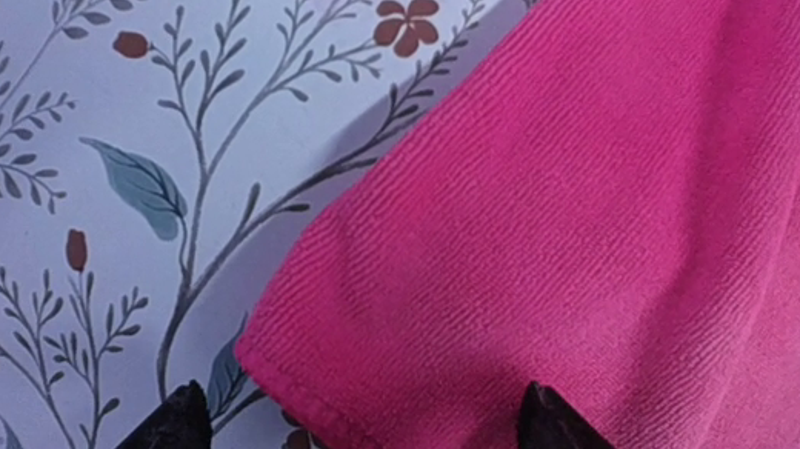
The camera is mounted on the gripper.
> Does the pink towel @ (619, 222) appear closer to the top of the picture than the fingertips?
Yes
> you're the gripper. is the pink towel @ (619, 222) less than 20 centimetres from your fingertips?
Yes
